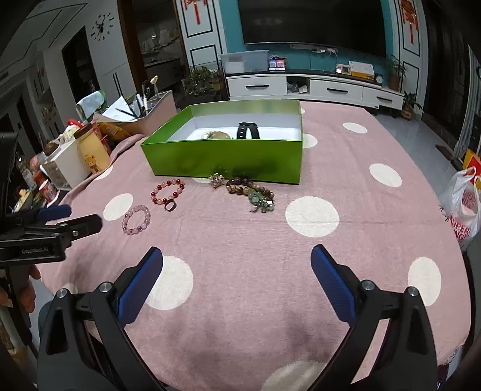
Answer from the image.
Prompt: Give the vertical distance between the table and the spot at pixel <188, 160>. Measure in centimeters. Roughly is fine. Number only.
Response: 4

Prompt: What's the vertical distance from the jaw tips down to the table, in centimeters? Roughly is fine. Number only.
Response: 7

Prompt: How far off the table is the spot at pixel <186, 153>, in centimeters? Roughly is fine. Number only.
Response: 5

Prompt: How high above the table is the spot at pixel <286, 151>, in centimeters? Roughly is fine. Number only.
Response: 6

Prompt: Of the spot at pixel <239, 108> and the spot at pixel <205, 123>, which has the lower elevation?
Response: spot at pixel <205, 123>

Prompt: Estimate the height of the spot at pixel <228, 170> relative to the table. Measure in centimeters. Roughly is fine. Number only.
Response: 2

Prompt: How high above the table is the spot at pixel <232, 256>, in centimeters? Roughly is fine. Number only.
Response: 0

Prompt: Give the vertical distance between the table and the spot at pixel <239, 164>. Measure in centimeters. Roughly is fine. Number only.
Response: 3

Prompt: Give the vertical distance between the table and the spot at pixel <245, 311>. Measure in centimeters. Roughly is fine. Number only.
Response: 0

